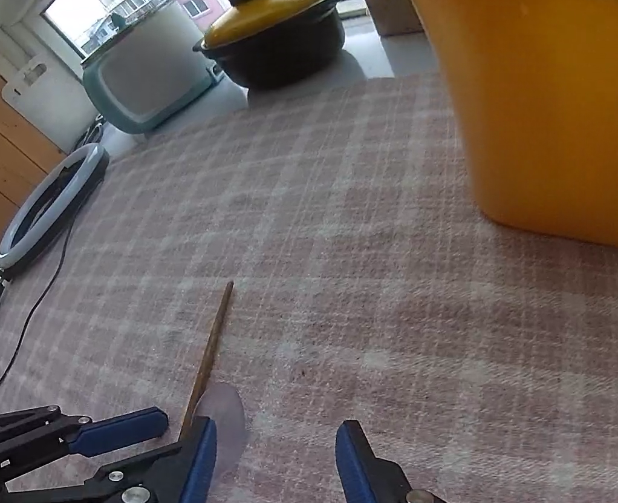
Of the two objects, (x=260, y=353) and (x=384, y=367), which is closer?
(x=384, y=367)

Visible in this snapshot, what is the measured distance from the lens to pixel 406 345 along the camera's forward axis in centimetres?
16.6

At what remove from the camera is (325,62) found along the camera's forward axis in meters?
0.384

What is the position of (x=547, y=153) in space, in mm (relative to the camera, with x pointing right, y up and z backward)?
(99, 46, -129)

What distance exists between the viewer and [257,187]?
0.287 meters

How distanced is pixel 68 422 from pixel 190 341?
92 mm

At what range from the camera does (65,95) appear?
0.623m

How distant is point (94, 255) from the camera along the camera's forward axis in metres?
0.343

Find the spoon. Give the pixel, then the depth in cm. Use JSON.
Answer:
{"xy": [227, 424], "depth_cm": 17.3}

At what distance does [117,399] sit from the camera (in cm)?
21.3

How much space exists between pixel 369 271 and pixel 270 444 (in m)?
0.104

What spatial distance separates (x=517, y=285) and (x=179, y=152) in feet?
1.182

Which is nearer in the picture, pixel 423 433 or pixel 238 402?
pixel 423 433

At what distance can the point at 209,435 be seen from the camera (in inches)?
3.74

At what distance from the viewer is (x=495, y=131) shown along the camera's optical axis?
138 millimetres

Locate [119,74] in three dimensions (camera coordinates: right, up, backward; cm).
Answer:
(-23.6, 24.9, -40.8)

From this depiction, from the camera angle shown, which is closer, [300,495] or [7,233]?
[300,495]

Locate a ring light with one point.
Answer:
(55, 204)

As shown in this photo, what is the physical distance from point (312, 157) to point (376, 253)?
0.368 ft

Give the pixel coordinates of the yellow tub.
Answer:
(569, 89)
